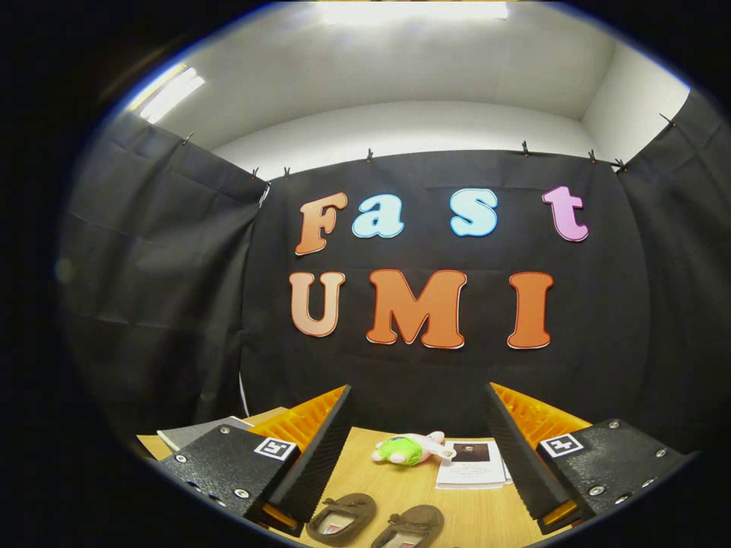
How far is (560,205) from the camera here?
724mm

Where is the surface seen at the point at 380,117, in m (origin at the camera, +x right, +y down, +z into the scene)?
(0.033, -1.547, 1.760)

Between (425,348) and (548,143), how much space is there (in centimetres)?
180.3

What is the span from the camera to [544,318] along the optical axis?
0.66 m

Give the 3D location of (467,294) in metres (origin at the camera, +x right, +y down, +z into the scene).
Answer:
(0.345, 0.079, 0.800)

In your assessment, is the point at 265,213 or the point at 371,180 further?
the point at 265,213

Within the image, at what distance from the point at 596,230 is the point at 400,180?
0.89 m

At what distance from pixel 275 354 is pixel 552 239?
4.272ft

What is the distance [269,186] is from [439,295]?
1.42 m

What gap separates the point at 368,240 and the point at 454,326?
1.723ft

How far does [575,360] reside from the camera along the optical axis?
22.29 inches

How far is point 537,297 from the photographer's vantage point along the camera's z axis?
0.69m

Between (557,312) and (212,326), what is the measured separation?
1452 millimetres

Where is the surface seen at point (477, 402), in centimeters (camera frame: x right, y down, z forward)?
(35.3, 49.8, 67.0)

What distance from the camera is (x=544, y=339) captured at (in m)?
0.65

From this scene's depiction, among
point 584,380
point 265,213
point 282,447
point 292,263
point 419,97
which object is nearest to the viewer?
point 282,447

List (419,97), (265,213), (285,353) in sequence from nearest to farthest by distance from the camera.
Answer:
1. (285,353)
2. (265,213)
3. (419,97)

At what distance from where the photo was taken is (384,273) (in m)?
0.95

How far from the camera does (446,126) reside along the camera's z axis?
150.2 cm

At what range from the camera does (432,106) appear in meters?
1.64

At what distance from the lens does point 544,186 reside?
77.2 cm

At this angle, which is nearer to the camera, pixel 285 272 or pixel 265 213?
pixel 285 272

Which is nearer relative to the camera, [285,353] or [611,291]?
[611,291]
